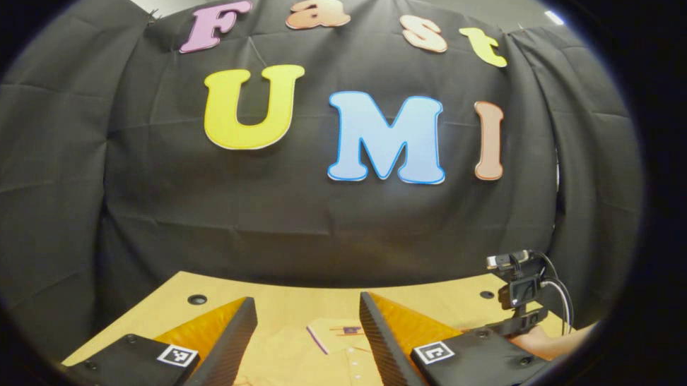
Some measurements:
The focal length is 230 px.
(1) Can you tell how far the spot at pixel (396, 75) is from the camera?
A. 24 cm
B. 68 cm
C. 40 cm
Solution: B
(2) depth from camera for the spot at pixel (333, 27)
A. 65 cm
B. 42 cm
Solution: A
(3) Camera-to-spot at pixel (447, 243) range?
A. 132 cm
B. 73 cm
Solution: B
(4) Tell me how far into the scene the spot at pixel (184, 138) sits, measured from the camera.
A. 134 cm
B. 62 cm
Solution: B
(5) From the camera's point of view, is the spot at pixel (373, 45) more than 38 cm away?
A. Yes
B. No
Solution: A
